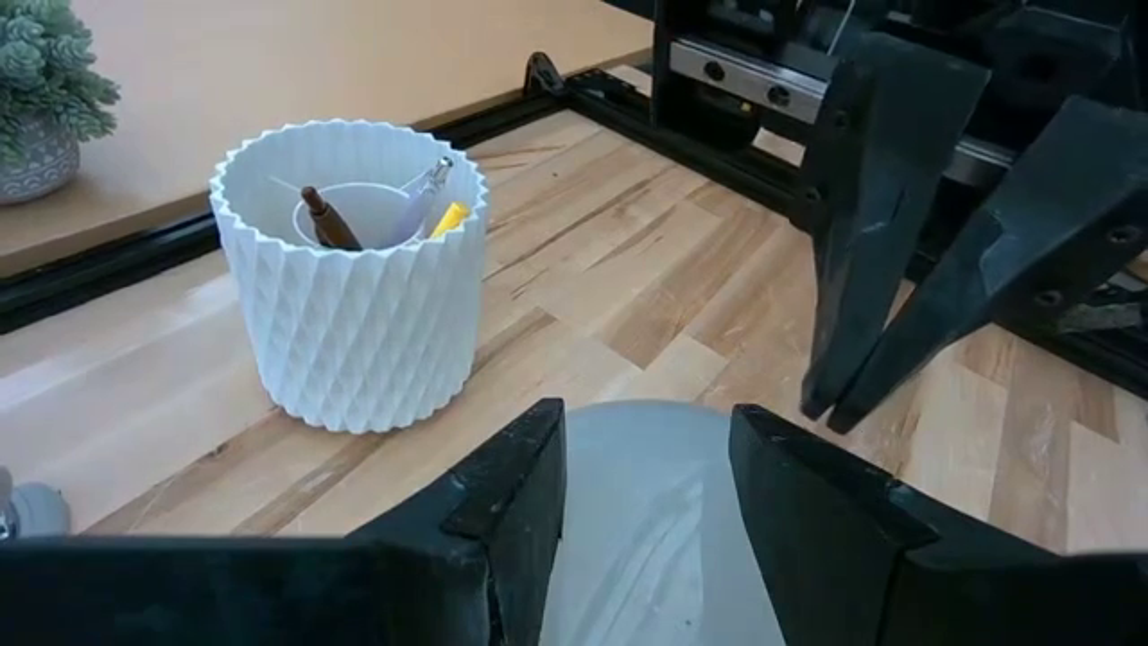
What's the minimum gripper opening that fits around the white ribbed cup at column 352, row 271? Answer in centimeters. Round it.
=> 11
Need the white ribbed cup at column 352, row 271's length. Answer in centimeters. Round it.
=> 16
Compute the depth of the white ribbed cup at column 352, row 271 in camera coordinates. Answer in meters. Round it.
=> 0.23
